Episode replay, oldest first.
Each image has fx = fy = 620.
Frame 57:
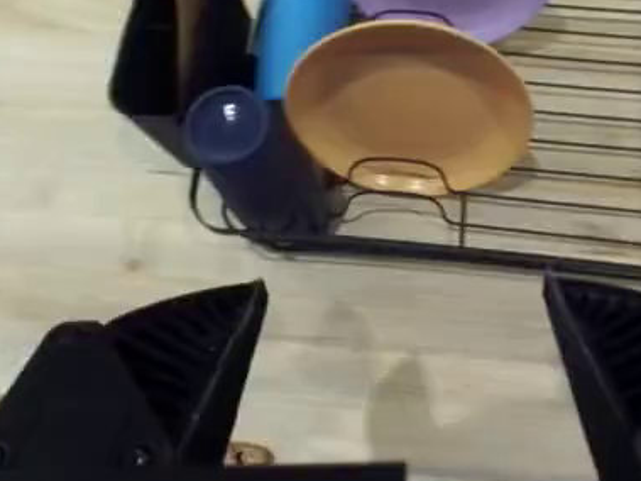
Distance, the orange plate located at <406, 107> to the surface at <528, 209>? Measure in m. 0.143
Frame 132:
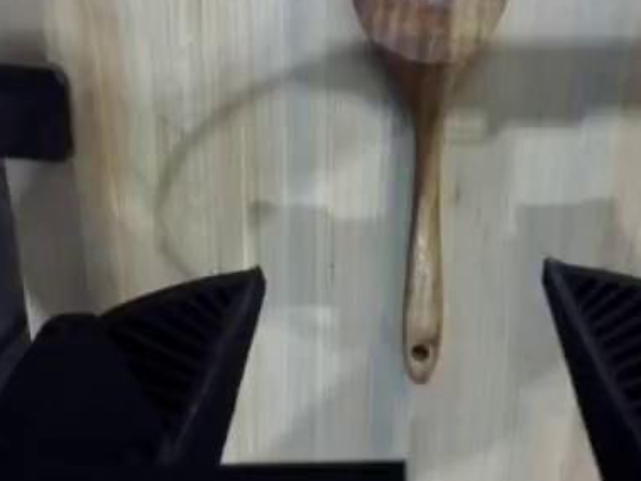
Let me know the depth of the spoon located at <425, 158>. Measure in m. 0.295
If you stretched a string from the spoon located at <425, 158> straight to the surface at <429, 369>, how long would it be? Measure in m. 0.114
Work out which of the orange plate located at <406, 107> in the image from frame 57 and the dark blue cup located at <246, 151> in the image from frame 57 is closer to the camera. dark blue cup
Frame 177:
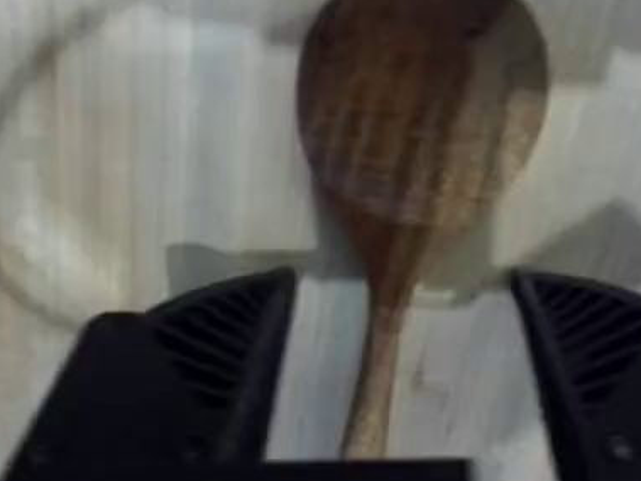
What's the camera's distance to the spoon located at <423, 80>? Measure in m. 0.168
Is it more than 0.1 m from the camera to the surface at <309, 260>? Yes
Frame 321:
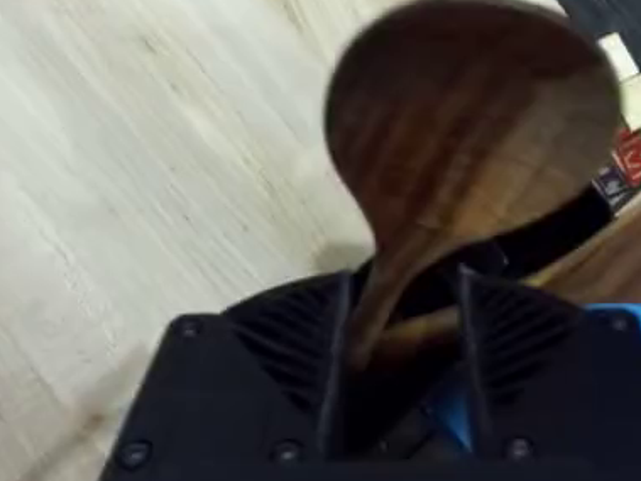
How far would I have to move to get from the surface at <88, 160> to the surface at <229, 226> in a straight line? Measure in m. 0.083
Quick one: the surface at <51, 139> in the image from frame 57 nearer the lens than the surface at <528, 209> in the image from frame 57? No
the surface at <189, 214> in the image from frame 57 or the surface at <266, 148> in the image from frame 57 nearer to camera surface at <266, 148> in the image from frame 57
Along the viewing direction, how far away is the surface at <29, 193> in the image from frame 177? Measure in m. 0.212
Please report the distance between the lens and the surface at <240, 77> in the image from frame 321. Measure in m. 0.382
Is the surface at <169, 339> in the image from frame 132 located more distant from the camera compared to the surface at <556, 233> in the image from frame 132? No
